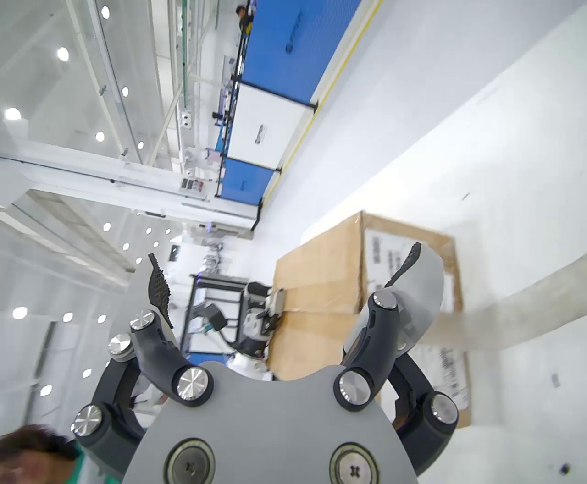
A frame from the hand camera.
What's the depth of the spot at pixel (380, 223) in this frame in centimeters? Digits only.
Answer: 26
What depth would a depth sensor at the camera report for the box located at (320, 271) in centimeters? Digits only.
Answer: 32
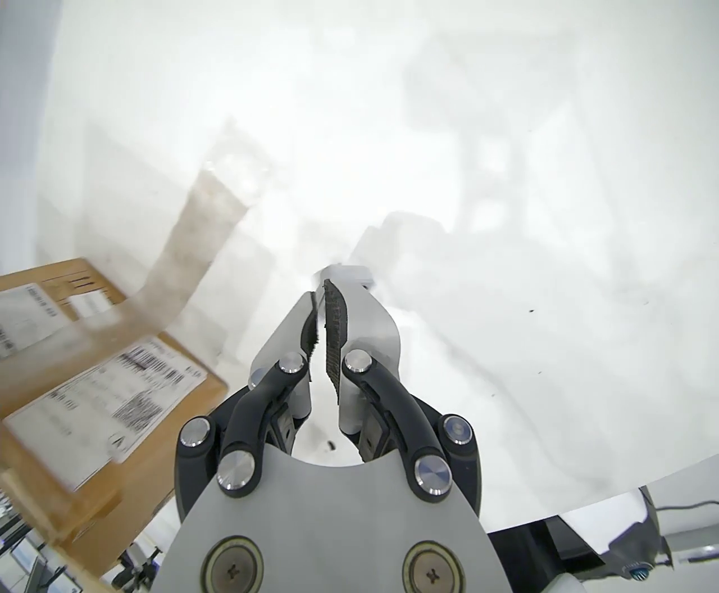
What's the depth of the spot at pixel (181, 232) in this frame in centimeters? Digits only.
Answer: 23
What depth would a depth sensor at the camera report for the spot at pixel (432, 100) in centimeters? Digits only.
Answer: 13
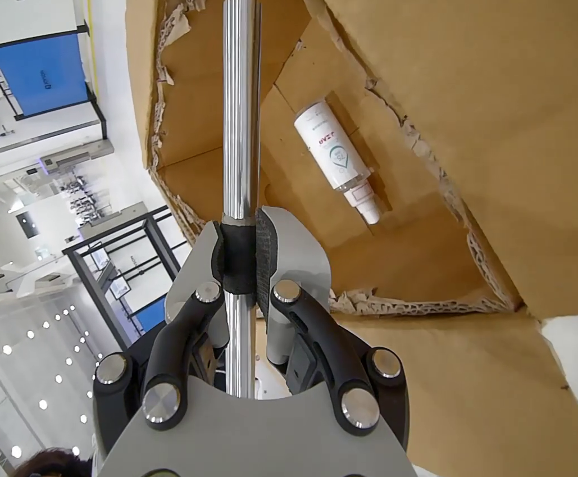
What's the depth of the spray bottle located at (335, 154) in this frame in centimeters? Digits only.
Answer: 26
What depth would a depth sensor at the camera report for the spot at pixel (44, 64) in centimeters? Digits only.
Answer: 273
